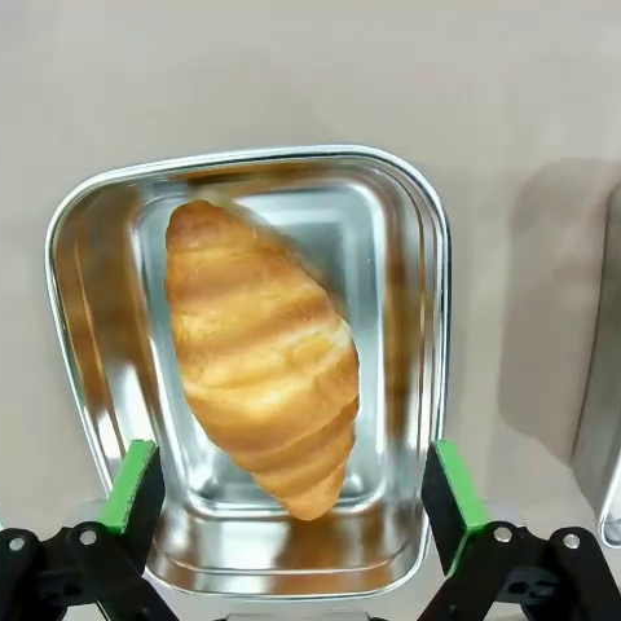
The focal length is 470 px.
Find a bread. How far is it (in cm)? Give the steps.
Position in the image: (259, 356)
Edges: (180, 373), (354, 343)
Size in pixels = sqrt((354 - 180)**2 + (373 - 343)**2) = 177 px
Actual size ~ 6.4 cm
Distance = focal length * actual size / size in pixels = 470 * 6.4 / 177 = 17.0 cm
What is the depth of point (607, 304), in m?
0.18
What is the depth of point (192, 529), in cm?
21.5
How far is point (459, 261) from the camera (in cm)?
18.8
